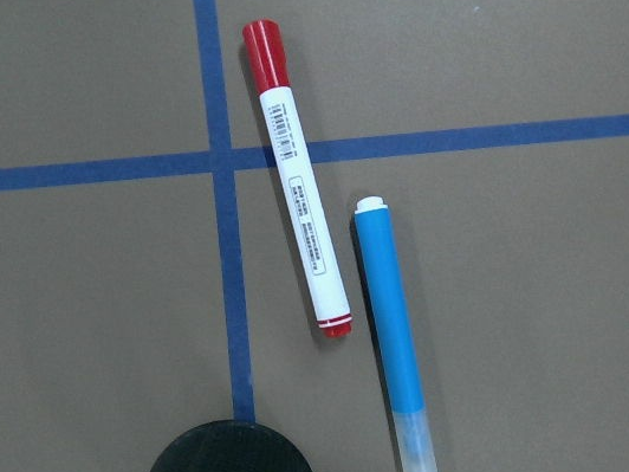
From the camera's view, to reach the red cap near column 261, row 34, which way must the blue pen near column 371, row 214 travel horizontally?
left
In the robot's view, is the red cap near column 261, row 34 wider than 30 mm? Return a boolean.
False
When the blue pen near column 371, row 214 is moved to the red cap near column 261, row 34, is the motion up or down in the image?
up
